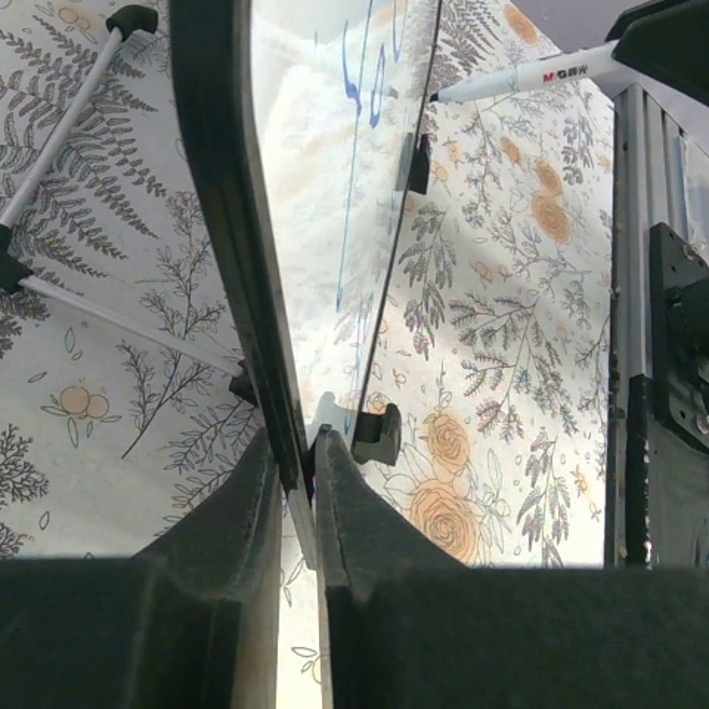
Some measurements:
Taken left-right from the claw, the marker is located 10.0 cm to the right.
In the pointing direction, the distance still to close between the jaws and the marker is 14.8 cm.
